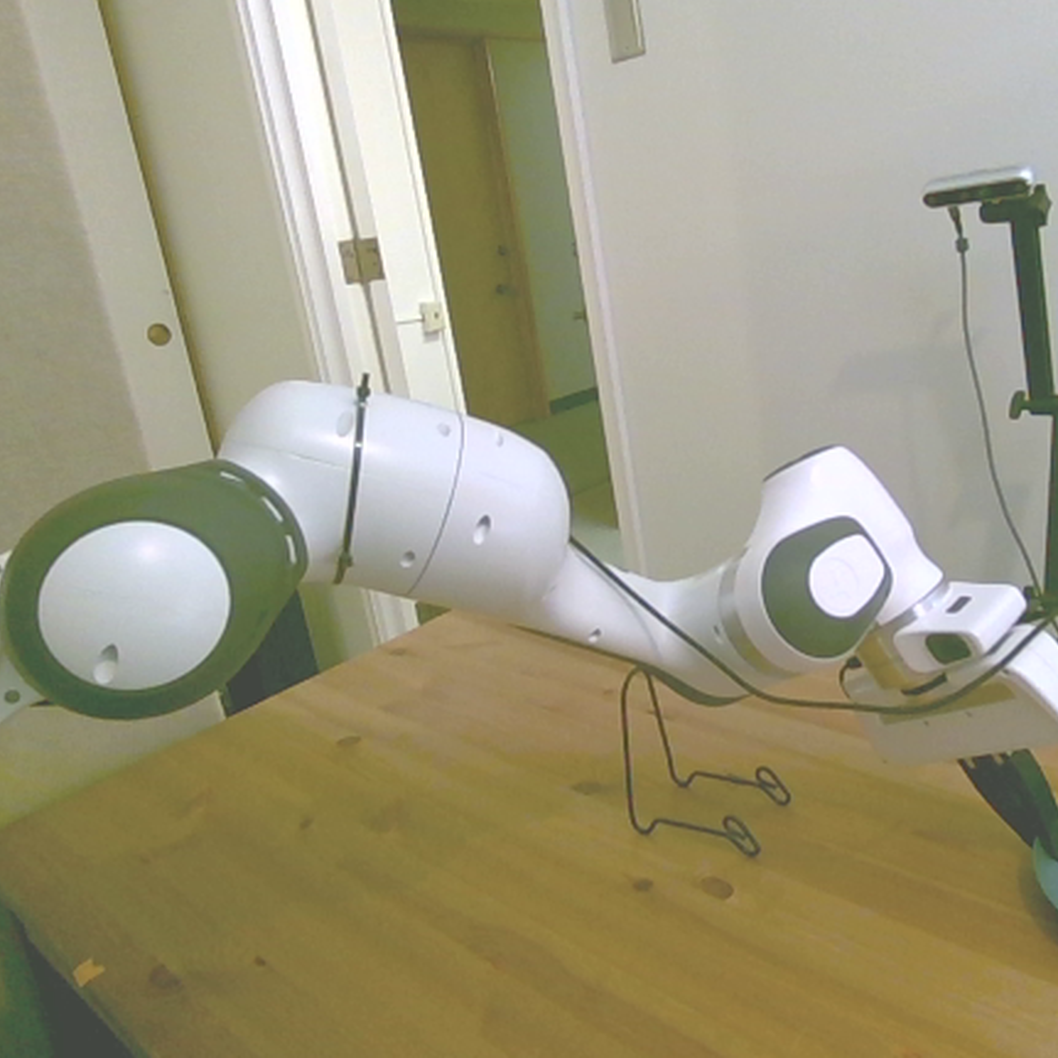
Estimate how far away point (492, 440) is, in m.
0.520
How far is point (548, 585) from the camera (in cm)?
55.0
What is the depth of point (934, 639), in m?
0.659
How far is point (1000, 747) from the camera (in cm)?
68.3
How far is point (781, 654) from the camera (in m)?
0.625
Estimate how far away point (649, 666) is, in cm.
69.5
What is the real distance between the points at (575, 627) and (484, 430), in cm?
17.8
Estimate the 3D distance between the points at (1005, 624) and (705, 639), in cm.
19.9
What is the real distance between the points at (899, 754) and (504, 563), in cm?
40.7
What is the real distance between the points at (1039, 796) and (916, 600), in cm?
17.1
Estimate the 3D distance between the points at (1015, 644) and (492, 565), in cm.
35.4
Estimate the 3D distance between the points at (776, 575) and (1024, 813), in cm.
27.8
